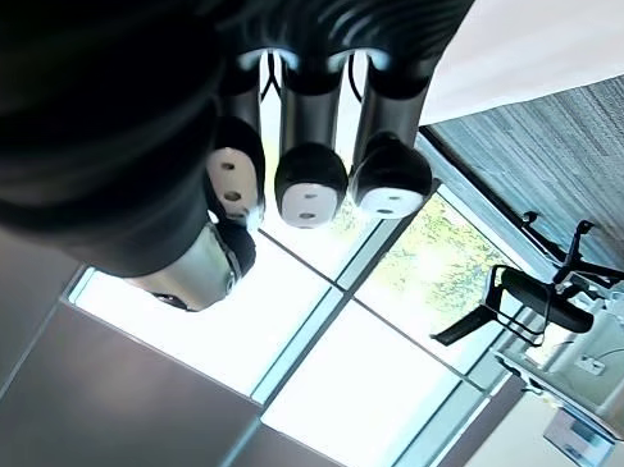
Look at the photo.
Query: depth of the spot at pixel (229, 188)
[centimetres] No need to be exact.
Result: approximately 11 centimetres
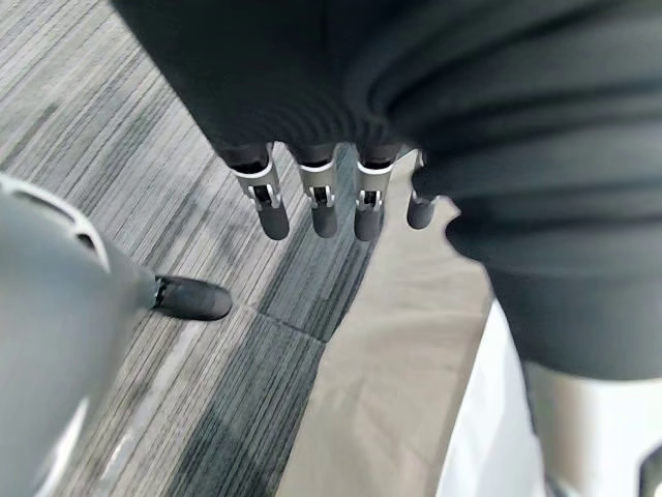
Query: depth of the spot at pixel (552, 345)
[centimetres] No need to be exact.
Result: approximately 7 centimetres
